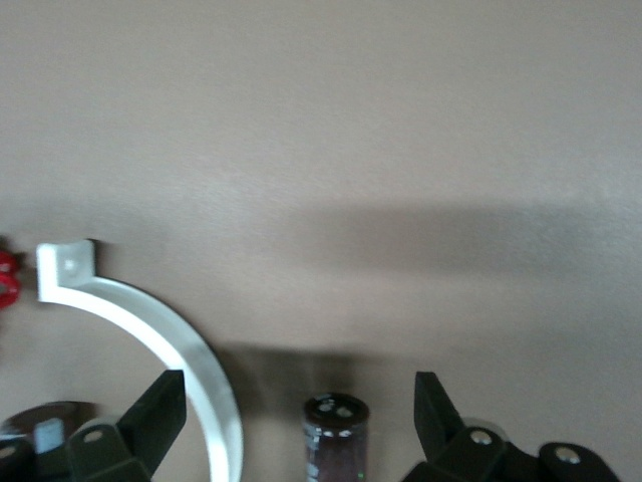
1. image from the wrist: is it up or down to get on the capacitor at (335, 417)
Reply in plain English.
Should be down.
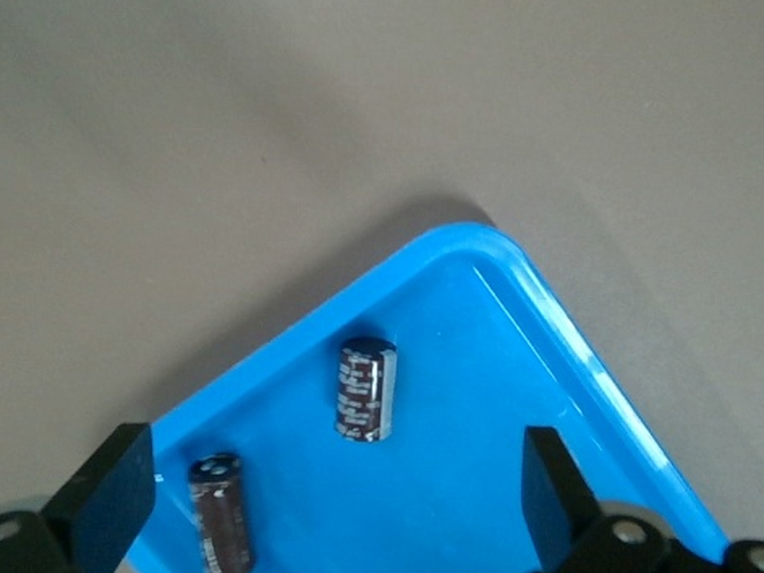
2. image from the wrist: is it up or down to get on the dark brown capacitor at (216, 478)
Reply in plain English.
Should be down.
